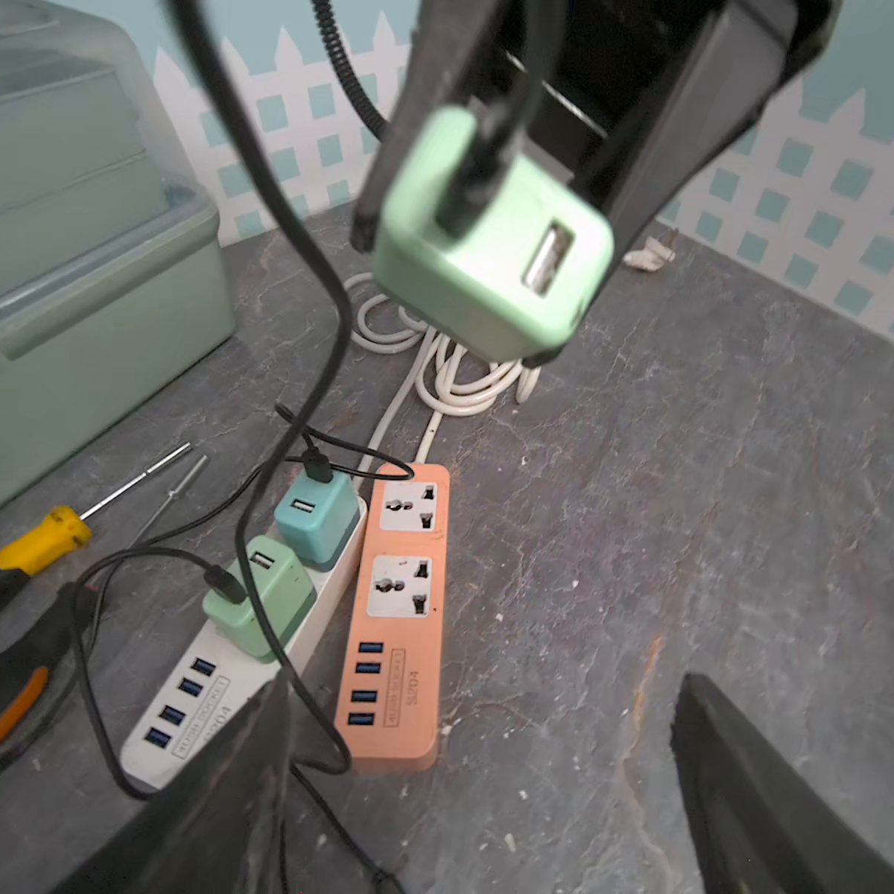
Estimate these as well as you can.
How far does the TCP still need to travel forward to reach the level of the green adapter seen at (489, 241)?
2.8 cm ahead.

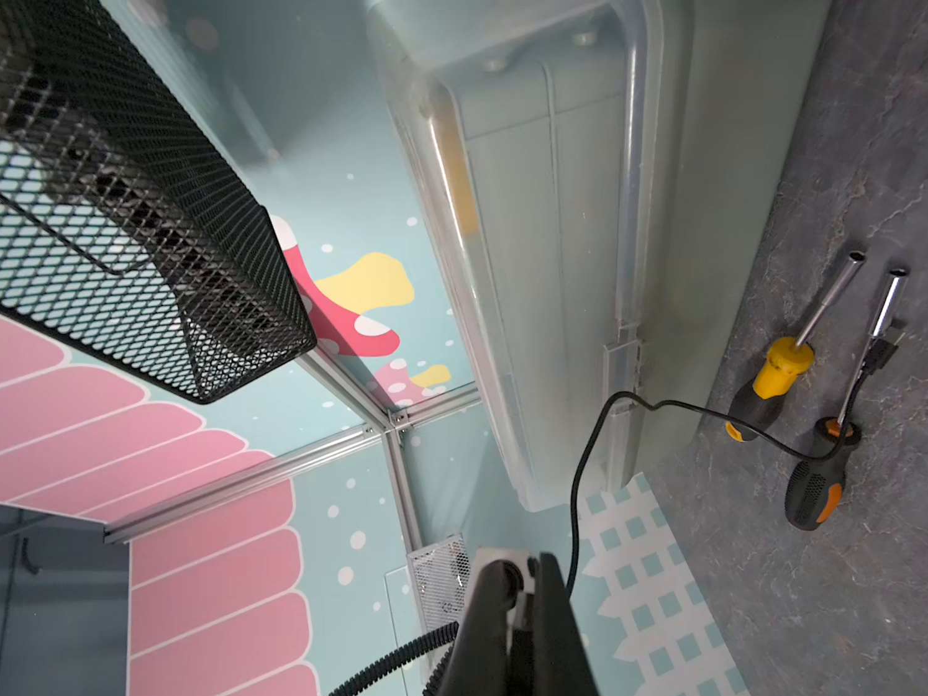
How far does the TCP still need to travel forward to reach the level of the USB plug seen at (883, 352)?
15.2 cm ahead.

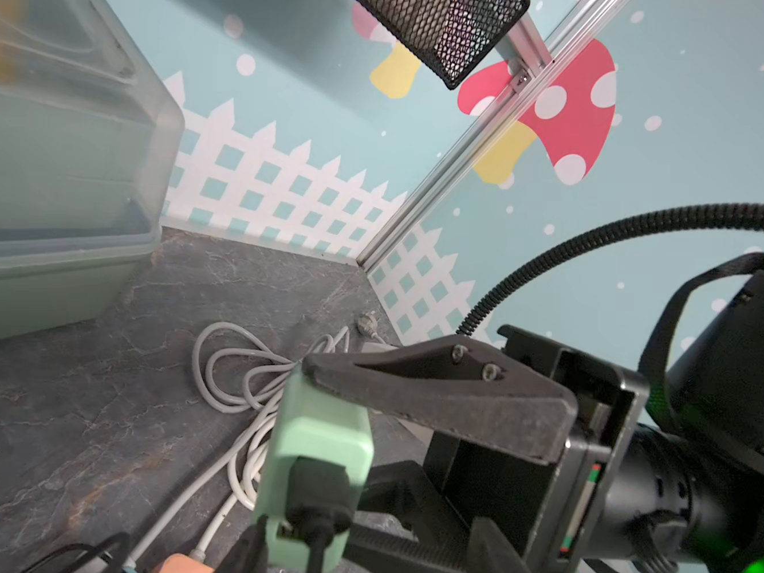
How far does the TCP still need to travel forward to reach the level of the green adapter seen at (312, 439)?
1.6 cm ahead.

